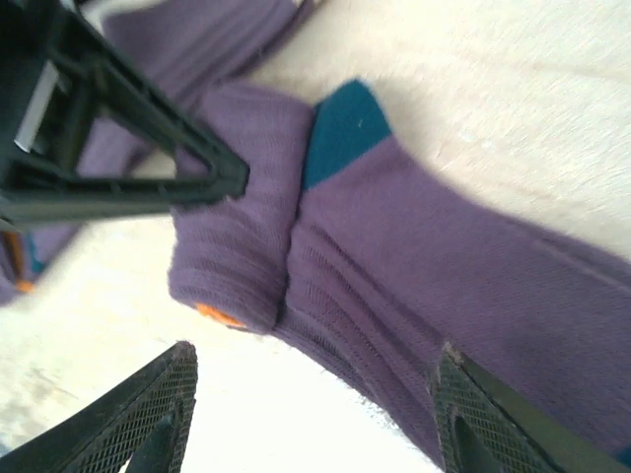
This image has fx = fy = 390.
(1) please estimate depth for the surface at (542, 182)
Solution: Approximately 129 mm.
(2) Is the surface at (131, 30) farther from the camera than the surface at (338, 208), or is it the other way around?
Solution: The surface at (131, 30) sits farther back.
(3) I need to know: is the surface at (71, 115) over 60 mm from the camera?
Solution: yes
(4) For this photo, is the surface at (134, 363) or the surface at (303, 301) closer to the camera?
Solution: The surface at (303, 301) is the nearer one.
(5) What's the depth to the surface at (411, 451)?
Solution: Somewhere near 132 mm.
